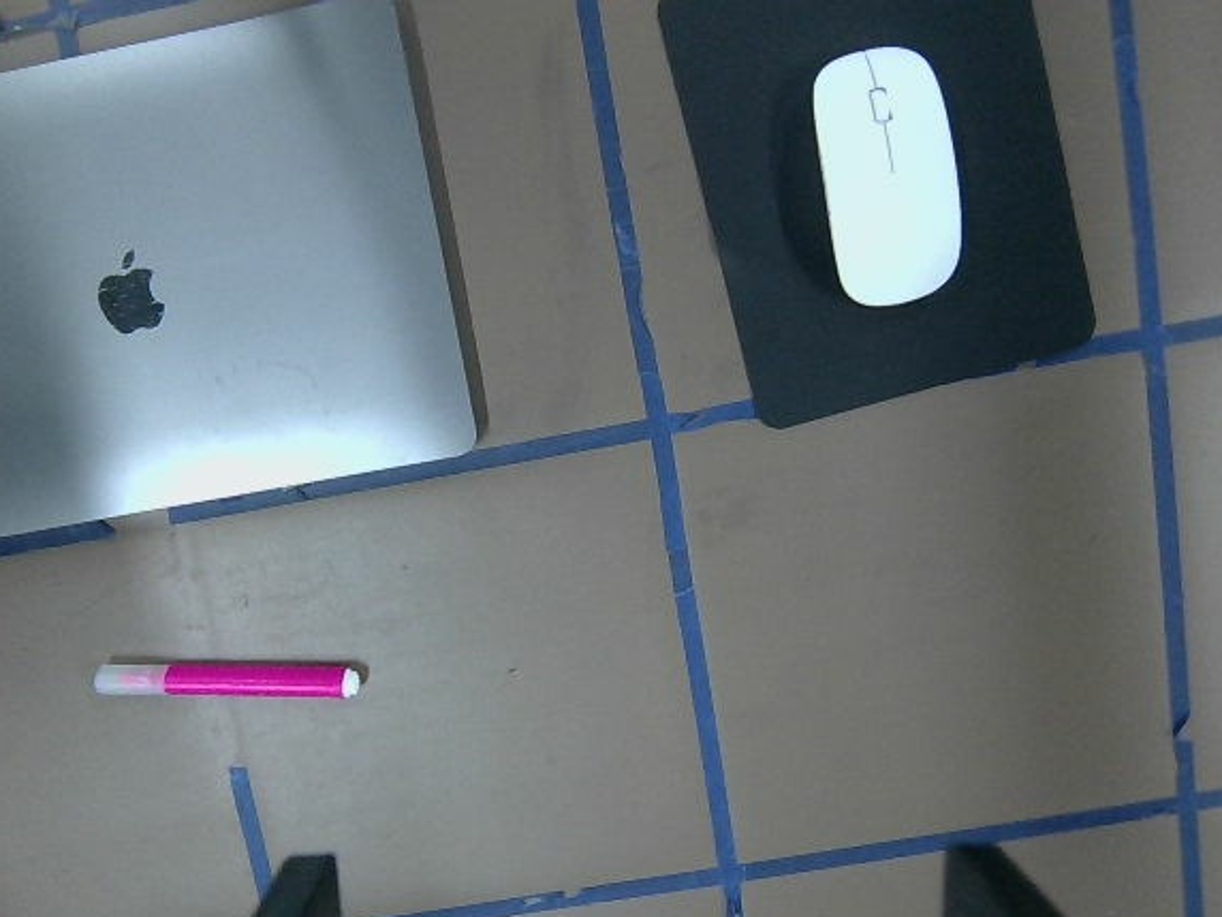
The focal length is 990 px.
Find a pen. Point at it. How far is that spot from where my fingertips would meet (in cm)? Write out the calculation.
Where the fingertips would meet: at (635, 870), depth ~ 16.0 cm
Pen: at (118, 678), depth ~ 51.4 cm
Ahead = object depth - fingertip depth = 51.4 - 16.0 = 35.4 cm
Right of the fingertips ~ -24.1 cm
Down from the fingertips ~ 2.8 cm
Straight-line distance = sqrt(ahead**2 + right**2 + down**2) = sqrt(35.4**2 + (-24.1)**2 + 2.8**2) = 42.9 cm
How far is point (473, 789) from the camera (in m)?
0.526
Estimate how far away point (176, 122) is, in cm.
46.8
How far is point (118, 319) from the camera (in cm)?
48.4
